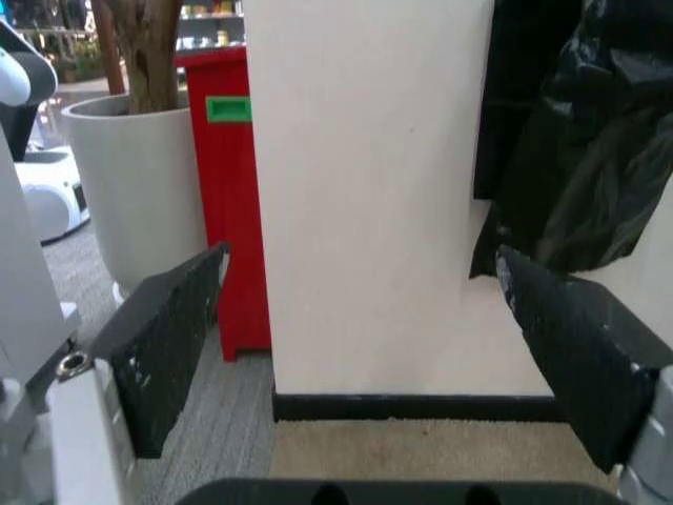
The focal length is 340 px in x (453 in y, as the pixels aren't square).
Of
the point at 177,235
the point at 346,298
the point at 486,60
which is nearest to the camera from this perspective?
the point at 486,60

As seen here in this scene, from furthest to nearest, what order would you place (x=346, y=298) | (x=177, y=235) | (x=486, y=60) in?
(x=177, y=235) → (x=346, y=298) → (x=486, y=60)

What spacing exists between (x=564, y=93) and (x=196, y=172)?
0.773 metres

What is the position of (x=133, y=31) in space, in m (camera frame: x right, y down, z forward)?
(-0.507, -0.420, 0.840)

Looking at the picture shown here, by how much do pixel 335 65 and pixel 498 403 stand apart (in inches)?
25.23

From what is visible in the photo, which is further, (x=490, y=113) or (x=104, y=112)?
(x=104, y=112)

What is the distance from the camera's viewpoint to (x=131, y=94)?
2.882 ft

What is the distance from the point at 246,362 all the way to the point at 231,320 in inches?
4.36

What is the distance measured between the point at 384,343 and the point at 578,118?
0.454m

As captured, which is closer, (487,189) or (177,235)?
(487,189)

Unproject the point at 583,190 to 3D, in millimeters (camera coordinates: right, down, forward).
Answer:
(404, -77, 547)

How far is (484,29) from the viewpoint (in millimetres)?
530

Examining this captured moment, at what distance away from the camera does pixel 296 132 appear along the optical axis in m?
0.592

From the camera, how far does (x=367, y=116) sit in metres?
0.579

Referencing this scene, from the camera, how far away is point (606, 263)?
1.949 feet

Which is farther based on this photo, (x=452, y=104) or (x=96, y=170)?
(x=96, y=170)

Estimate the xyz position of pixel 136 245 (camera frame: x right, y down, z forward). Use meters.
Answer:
(-0.504, -0.017, 0.852)

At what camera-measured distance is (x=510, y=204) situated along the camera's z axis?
1.922 feet

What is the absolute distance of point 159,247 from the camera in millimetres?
856

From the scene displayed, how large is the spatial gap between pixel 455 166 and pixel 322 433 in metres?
0.508

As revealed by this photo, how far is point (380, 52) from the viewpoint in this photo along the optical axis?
0.547m

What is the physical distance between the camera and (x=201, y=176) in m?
0.760

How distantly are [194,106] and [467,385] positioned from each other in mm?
754
